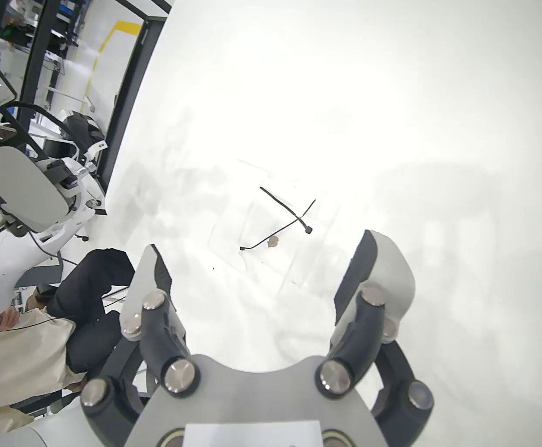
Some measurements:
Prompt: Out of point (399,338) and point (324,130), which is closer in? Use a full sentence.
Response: Comparing point (399,338) with point (324,130), the nearer to the camera is point (399,338).

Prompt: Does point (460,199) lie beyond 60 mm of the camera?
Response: Yes.

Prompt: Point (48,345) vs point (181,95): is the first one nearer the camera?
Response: No.

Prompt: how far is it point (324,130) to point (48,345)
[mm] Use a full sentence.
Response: From point (324,130) to point (48,345) it is 1114 mm.

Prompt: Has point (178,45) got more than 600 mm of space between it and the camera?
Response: No.

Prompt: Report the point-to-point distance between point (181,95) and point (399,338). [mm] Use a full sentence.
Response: Point (181,95) and point (399,338) are 403 mm apart.

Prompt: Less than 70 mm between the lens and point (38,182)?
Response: No.

